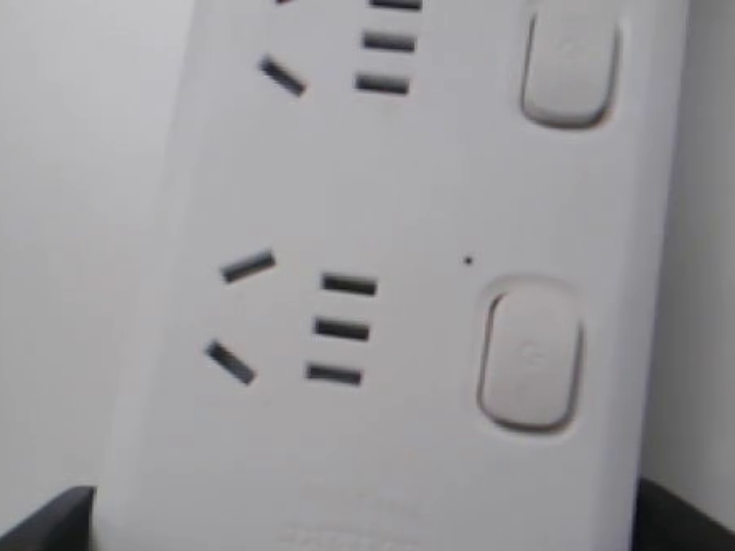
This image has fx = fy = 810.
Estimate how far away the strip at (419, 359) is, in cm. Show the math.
Actual span ≈ 6.6 cm
Edge pixels: (145, 330), (647, 384)
Span in pixels = √((647 − 145)² + (384 − 330)²) = 505 px
Distance from the camera = focal length × actual span / span in pixels = 810 × 6.6 / 505 = 10.6 cm
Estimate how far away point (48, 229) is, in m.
0.150
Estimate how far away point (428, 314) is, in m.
0.105
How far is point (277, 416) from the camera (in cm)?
10.4
